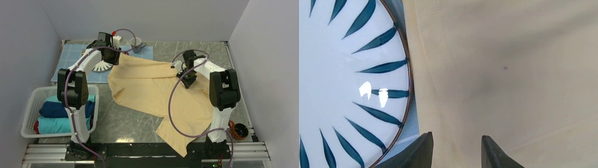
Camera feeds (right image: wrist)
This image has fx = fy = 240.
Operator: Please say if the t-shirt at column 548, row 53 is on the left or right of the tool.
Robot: I'm going with right.
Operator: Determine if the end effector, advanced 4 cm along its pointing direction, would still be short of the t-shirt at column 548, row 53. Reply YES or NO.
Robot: YES.
